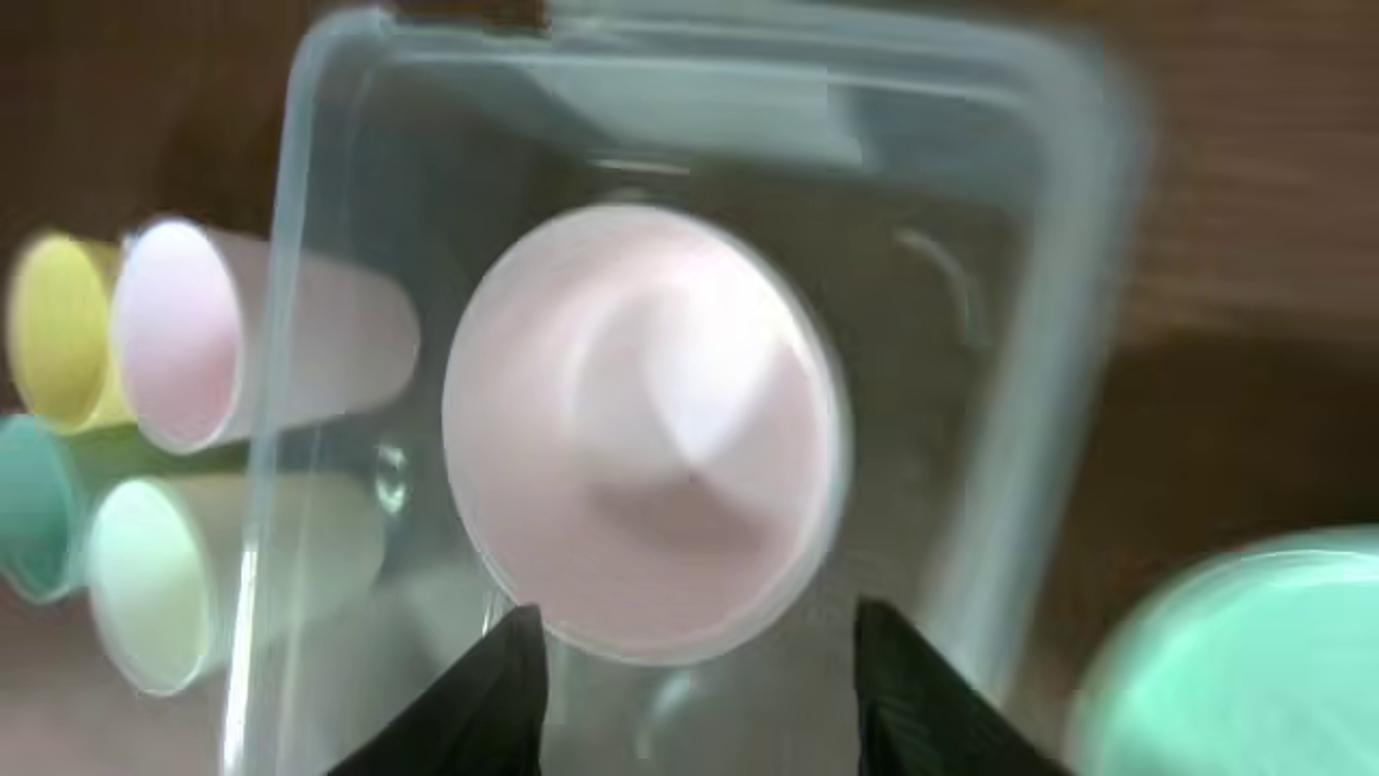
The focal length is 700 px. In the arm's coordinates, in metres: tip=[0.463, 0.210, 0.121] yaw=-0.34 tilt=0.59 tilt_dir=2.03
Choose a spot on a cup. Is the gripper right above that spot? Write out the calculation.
Cup: pixel (188, 333)
Going straight down, the gripper lands at: (869, 492)
Error right in the picture ≈ -0.226 m
Error up in the picture ≈ 0.048 m
Picture right, in the arm's axes = (cos(yaw), sin(yaw)) = (cos(-0.34), sin(-0.34)) = (0.943, -0.333)
Picture up, in the arm's axes = (-sin(yaw), cos(yaw)) = (0.333, 0.943)
Move = error right × picture right + error up × picture up = -0.226 × (0.943, -0.333) + 0.048 × (0.333, 0.943) = (-0.197, 0.121) m
Target = tip + move = (0.463, 0.210) + (-0.197, 0.121) = (0.266, 0.331) m
Length of the move = √((-0.197)² + 0.121²) = 0.231 m
Lined up (within 0.02 m)? 0.231 ≥ 0.02, so no
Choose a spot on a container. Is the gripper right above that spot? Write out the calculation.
Container: pixel (908, 147)
Going straight down, the gripper lands at: (869, 492)
Error right in the picture ≈ 0.015 m
Error up in the picture ≈ 0.091 m
Picture right, in the arm's axes = (cos(yaw), sin(yaw)) = (cos(-0.34), sin(-0.34)) = (0.943, -0.333)
Picture up, in the arm's axes = (-sin(yaw), cos(yaw)) = (0.333, 0.943)
Move = error right × picture right + error up × picture up = 0.015 × (0.943, -0.333) + 0.091 × (0.333, 0.943) = (0.044, 0.081) m
Target = tip + move = (0.463, 0.210) + (0.044, 0.081) = (0.507, 0.291) m
Length of the move = √(0.044² + 0.081²) = 0.092 m
Lined up (within 0.02 m)? 0.092 ≥ 0.02, so no
